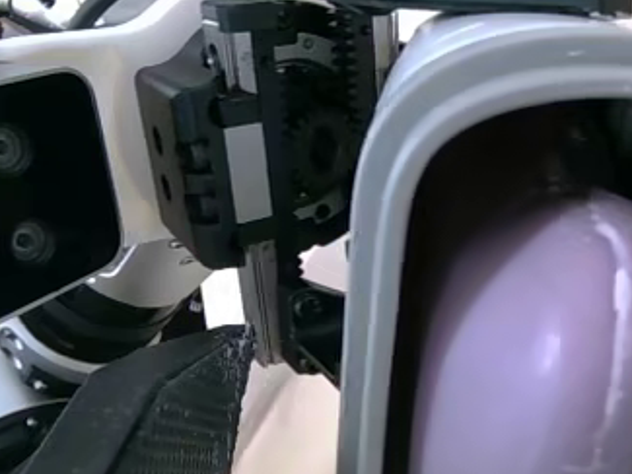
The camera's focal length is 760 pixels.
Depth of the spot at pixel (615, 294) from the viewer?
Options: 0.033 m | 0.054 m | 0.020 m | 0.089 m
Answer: 0.054 m
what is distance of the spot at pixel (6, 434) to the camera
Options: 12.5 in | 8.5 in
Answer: 12.5 in
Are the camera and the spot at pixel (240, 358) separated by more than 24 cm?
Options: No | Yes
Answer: No
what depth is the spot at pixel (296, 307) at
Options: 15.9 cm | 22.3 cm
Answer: 15.9 cm
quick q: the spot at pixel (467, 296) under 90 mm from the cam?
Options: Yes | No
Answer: Yes
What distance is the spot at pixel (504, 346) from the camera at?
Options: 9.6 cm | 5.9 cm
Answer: 5.9 cm
